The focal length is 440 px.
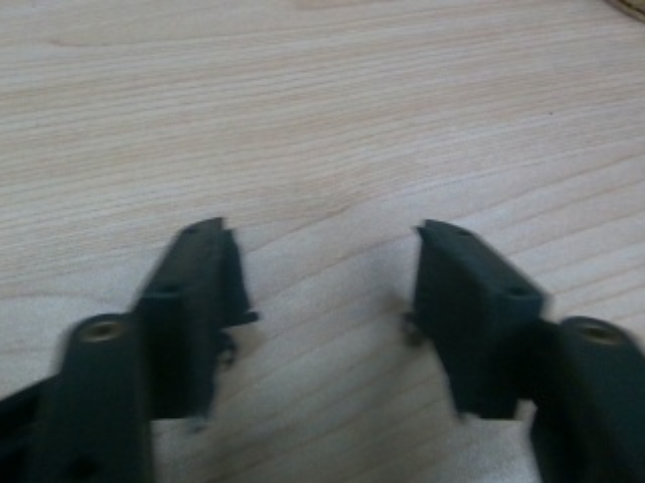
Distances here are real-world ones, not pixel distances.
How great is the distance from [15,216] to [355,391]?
101 mm

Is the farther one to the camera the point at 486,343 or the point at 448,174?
the point at 448,174

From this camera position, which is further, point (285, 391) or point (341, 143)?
point (341, 143)

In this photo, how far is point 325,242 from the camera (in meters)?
0.117

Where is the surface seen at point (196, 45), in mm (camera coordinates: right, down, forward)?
(-45, -70, 151)

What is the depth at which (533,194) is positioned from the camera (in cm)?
13.1

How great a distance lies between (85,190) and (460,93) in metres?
0.122

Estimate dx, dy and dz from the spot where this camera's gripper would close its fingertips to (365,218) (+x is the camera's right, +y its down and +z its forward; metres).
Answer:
(0.012, -0.008, 0.010)

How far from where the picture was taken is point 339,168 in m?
0.130

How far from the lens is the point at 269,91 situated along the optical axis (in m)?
0.143

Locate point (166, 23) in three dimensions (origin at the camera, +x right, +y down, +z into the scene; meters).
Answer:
(-0.058, -0.081, 0.156)

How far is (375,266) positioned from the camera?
115mm

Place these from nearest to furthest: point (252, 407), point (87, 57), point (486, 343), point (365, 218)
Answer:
point (486, 343), point (252, 407), point (365, 218), point (87, 57)

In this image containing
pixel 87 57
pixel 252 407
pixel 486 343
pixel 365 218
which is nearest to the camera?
pixel 486 343

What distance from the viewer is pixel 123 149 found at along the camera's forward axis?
0.414 ft

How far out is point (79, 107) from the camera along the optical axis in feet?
0.437

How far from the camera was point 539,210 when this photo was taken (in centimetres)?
12.8

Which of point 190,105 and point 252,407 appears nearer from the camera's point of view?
point 252,407

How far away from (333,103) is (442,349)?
89 millimetres

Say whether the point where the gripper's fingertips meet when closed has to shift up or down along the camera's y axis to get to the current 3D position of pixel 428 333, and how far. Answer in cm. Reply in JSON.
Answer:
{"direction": "down", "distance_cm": 1.8}

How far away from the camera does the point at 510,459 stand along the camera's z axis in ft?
0.313

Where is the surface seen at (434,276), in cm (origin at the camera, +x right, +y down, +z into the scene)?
(2.2, 0.7, 8.8)

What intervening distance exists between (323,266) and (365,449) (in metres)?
0.043

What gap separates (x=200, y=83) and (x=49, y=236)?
0.068 meters

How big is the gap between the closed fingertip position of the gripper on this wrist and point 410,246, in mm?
24

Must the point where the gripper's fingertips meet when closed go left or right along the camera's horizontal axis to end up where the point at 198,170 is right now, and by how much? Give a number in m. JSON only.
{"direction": "left", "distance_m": 0.036}

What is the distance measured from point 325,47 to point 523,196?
0.083 m
